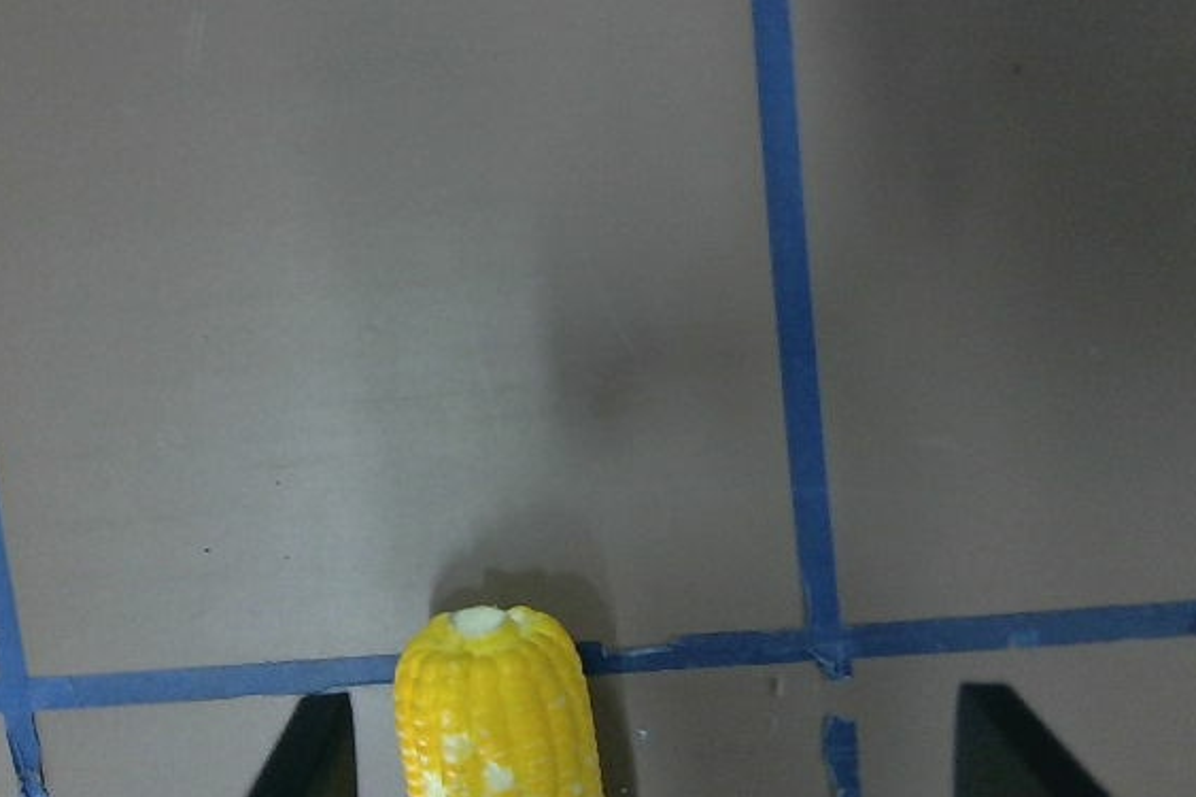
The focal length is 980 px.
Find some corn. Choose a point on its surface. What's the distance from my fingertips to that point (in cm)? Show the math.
Where the fingertips would meet: at (647, 712), depth ≈ 16.0 cm
Corn: at (491, 696), depth ≈ 23.5 cm
Ahead = object depth − fingertip depth = 23.5 − 16.0 = 7.5 cm
Right of the fingertips ≈ -3.1 cm
Down from the fingertips ≈ 2.3 cm
Straight-line distance = √(ahead² + right² + down²) = √(7.5² + (-3.1)² + 2.3²) = 8.4 cm
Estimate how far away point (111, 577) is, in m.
0.287
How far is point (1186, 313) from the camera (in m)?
0.258
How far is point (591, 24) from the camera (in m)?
0.261
